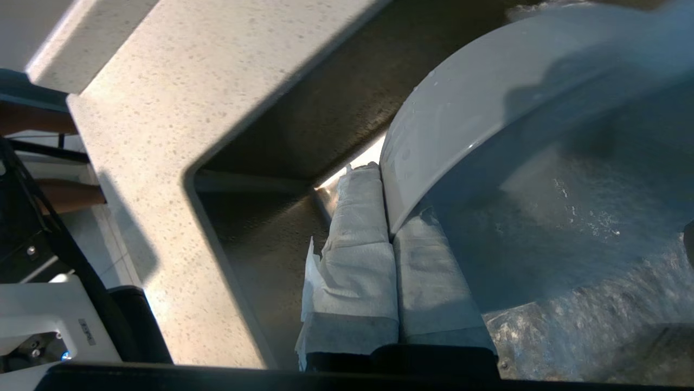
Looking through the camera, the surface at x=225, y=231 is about thirty-three centimetres away.
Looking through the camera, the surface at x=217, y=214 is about thirty-three centimetres away.
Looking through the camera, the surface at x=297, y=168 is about forty-six centimetres away.
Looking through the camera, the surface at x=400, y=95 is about forty-three centimetres away.
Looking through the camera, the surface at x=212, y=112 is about thirty-one centimetres away.
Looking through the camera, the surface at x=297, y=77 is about twenty-nine centimetres away.
